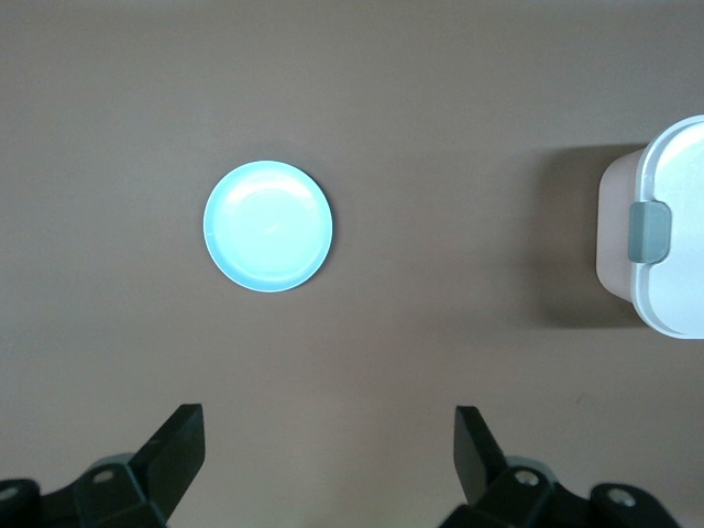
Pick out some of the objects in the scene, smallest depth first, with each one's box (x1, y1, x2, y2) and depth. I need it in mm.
1. white plastic food container: [596, 116, 704, 339]; 446 mm
2. light blue round lid: [204, 161, 332, 293]; 618 mm

